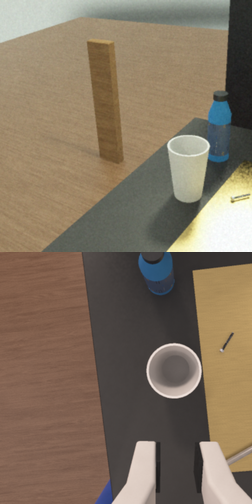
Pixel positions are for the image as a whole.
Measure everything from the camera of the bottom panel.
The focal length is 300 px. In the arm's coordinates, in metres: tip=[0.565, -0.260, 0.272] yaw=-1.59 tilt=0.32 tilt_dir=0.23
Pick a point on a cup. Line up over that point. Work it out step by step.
Cup: pixel (174, 370)
Spot straight below the gripper: (180, 394)
Error right in the picture ≈ -0.012 m
Error up in the picture ≈ 0.030 m
Picture right, in the arm's axes = (cos(yaw), sin(yaw)) = (cos(-1.59), sin(-1.59)) = (-0.019, -1.000)
Picture up, in the arm's axes = (-sin(yaw), cos(yaw)) = (1.000, -0.019)
Move = error right × picture right + error up × picture up = -0.012 × (-0.019, -1.000) + 0.030 × (1.000, -0.019) = (0.030, 0.011) m
Goal = tip + move = (0.565, -0.260) + (0.030, 0.011) = (0.595, -0.249) m
Length of the move = √(0.030² + 0.011²) = 0.032 m
Lined up already (within 0.02 m)? 0.032 ≥ 0.02, so no
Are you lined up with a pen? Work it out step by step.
Pen: pixel (247, 451)
Spot straight below the gripper: (180, 394)
Error right in the picture ≈ 0.113 m
Error up in the picture ≈ -0.104 m
Picture right, in the arm's axes = (cos(yaw), sin(yaw)) = (cos(-1.59), sin(-1.59)) = (-0.019, -1.000)
Picture up, in the arm's axes = (-sin(yaw), cos(yaw)) = (1.000, -0.019)
Move = error right × picture right + error up × picture up = 0.113 × (-0.019, -1.000) + (-0.104) × (1.000, -0.019) = (-0.106, -0.111) m
Goal = tip + move = (0.565, -0.260) + (-0.106, -0.111) = (0.459, -0.371) m
Length of the move = √((-0.106)² + (-0.111)²) = 0.153 m
Lined up (within 0.02 m)? 0.153 ≥ 0.02, so no
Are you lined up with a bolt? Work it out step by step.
Bolt: pixel (226, 342)
Spot straight below the gripper: (180, 394)
Error right in the picture ≈ 0.077 m
Error up in the picture ≈ 0.080 m
Picture right, in the arm's axes = (cos(yaw), sin(yaw)) = (cos(-1.59), sin(-1.59)) = (-0.019, -1.000)
Picture up, in the arm's axes = (-sin(yaw), cos(yaw)) = (1.000, -0.019)
Move = error right × picture right + error up × picture up = 0.077 × (-0.019, -1.000) + 0.080 × (1.000, -0.019) = (0.079, -0.079) m
Goal = tip + move = (0.565, -0.260) + (0.079, -0.079) = (0.644, -0.339) m
Length of the move = √(0.079² + (-0.079)²) = 0.112 m
Lined up (within 0.02 m)? 0.112 ≥ 0.02, so no
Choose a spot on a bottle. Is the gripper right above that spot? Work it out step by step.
Bottle: pixel (156, 266)
Spot straight below the gripper: (180, 394)
Error right in the picture ≈ -0.034 m
Error up in the picture ≈ 0.172 m
Picture right, in the arm's axes = (cos(yaw), sin(yaw)) = (cos(-1.59), sin(-1.59)) = (-0.019, -1.000)
Picture up, in the arm's axes = (-sin(yaw), cos(yaw)) = (1.000, -0.019)
Move = error right × picture right + error up × picture up = -0.034 × (-0.019, -1.000) + 0.172 × (1.000, -0.019) = (0.173, 0.031) m
Goal = tip + move = (0.565, -0.260) + (0.173, 0.031) = (0.738, -0.229) m
Length of the move = √(0.173² + 0.031²) = 0.176 m
Lined up (within 0.02 m)? 0.176 ≥ 0.02, so no
